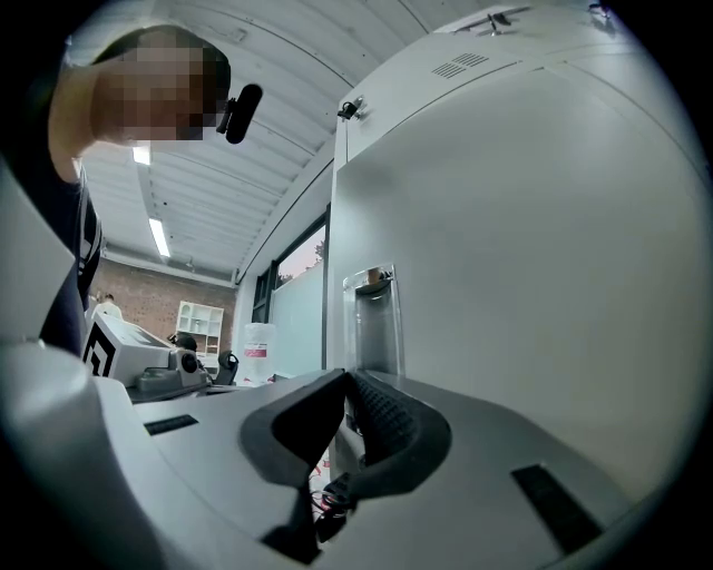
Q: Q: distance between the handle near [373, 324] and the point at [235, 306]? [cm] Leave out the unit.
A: 428.5
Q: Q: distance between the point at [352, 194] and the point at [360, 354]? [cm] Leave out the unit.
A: 14.2
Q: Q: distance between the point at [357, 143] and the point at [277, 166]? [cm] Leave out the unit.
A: 184.4
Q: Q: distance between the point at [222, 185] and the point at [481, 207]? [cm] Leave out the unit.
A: 248.2
